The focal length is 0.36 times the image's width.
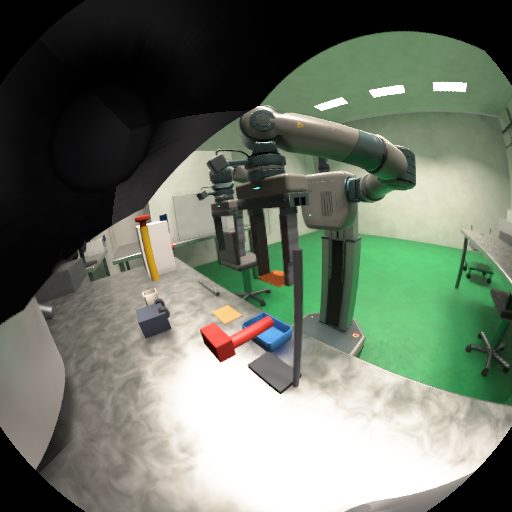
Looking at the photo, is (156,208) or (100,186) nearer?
(100,186)

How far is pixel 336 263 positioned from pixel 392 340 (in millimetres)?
994

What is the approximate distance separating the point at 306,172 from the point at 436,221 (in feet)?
14.542

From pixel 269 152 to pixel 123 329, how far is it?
0.659 meters

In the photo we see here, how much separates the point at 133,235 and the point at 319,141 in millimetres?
3618

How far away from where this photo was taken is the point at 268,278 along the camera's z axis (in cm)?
33.9

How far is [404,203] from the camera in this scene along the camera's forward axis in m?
3.975

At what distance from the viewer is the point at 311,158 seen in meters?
5.813

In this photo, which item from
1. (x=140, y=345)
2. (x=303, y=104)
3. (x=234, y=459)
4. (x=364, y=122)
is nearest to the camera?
(x=234, y=459)

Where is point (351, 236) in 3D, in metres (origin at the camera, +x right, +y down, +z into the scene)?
(0.553, -0.113, 0.973)

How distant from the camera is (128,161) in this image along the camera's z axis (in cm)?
6.5

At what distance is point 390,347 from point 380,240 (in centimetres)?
419.1

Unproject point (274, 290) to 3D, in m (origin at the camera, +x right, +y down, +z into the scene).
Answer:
(0.253, 0.471, 2.494)

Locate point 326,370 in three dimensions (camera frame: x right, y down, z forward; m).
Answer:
(0.144, 0.234, 0.310)

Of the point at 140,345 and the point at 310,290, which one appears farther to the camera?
the point at 310,290

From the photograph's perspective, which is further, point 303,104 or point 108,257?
point 303,104

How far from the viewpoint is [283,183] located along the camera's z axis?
0.235 m

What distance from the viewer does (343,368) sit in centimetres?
30.4

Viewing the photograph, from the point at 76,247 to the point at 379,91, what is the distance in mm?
5201

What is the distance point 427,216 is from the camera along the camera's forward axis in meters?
3.497

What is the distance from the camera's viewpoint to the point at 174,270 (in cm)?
103.7

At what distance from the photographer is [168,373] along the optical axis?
32.8 centimetres

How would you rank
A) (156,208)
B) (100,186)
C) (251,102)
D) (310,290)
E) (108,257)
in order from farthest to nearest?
(108,257) > (310,290) > (156,208) > (100,186) > (251,102)
